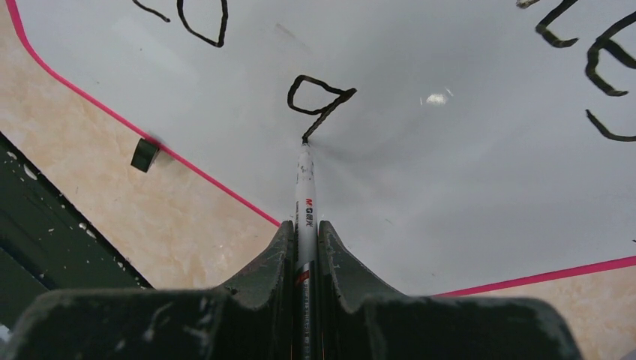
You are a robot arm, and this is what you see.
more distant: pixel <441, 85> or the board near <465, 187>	the board near <465, 187>
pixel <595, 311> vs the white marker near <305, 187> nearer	the white marker near <305, 187>
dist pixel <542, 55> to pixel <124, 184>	29.7 cm
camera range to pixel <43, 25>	19.2 cm
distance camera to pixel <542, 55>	11.0 cm
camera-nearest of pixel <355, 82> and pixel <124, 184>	pixel <355, 82>
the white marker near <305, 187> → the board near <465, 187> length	8.2 cm
